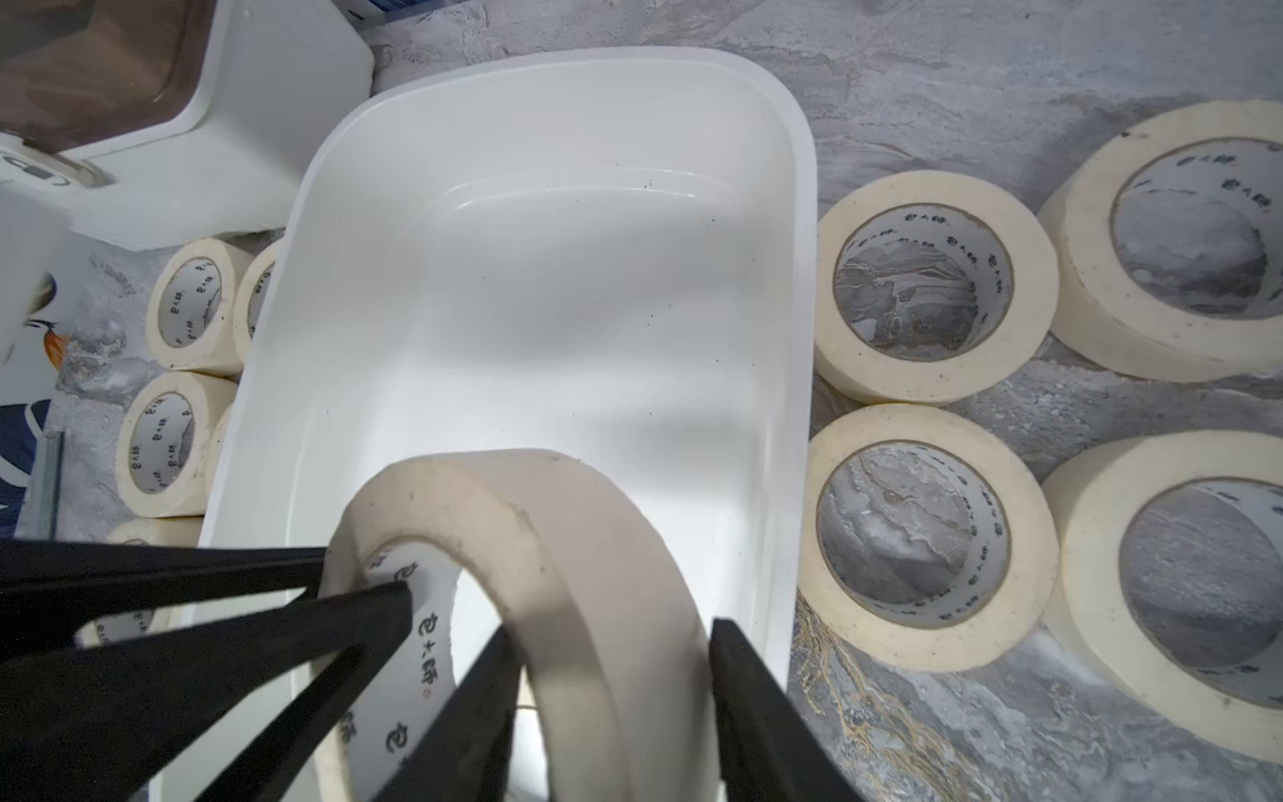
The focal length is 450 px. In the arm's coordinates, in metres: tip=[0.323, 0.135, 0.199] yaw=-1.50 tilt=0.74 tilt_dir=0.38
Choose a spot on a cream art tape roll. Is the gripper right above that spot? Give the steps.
Cream art tape roll: pixel (555, 527)
Spot straight below the gripper: (623, 648)
Offset right in the picture ≈ -0.005 m
Offset up in the picture ≈ 0.023 m
Picture right, in the arm's axes = (cos(yaw), sin(yaw)) = (cos(-1.50), sin(-1.50)) = (0.071, -0.997)
Picture up, in the arm's axes = (-sin(yaw), cos(yaw)) = (0.997, 0.071)
Move = offset right × picture right + offset up × picture up = -0.005 × (0.071, -0.997) + 0.023 × (0.997, 0.071) = (0.023, 0.007) m
Goal = tip + move = (0.323, 0.135) + (0.023, 0.007) = (0.346, 0.142) m
Length of the move = √(0.023² + 0.007²) = 0.024 m
Lined up (within 0.02 m)? 0.024 ≥ 0.02, so no
